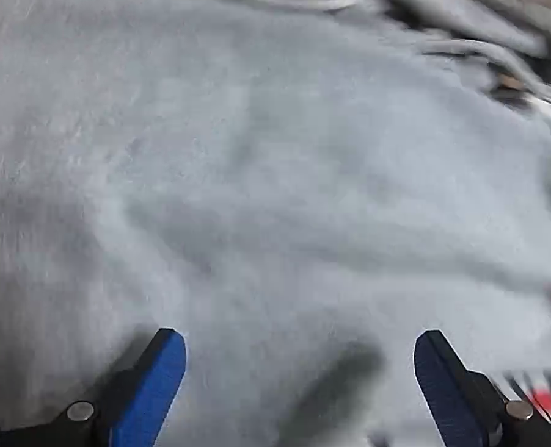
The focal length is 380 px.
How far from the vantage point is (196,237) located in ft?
0.413

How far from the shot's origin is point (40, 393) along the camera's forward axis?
0.293 ft

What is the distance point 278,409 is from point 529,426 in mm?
77

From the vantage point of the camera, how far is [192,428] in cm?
10.1

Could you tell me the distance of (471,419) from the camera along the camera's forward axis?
6.7 cm

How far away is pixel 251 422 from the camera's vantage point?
0.106 meters

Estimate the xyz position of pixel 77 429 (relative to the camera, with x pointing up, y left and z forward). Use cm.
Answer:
(-4.3, 4.4, 6.4)

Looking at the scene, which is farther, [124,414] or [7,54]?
[7,54]

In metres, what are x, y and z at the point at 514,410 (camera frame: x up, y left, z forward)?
(-0.041, -0.053, 0.063)

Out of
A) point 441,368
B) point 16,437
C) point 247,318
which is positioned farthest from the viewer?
point 247,318

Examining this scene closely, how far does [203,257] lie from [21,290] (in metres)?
0.064

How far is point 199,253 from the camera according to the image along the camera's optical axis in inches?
4.93

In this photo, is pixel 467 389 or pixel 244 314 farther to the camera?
pixel 244 314

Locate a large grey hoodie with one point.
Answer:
(237,188)

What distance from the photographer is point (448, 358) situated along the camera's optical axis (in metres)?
0.087

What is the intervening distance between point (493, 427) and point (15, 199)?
0.158m

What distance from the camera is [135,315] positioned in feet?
0.361

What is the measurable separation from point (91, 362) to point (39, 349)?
18mm
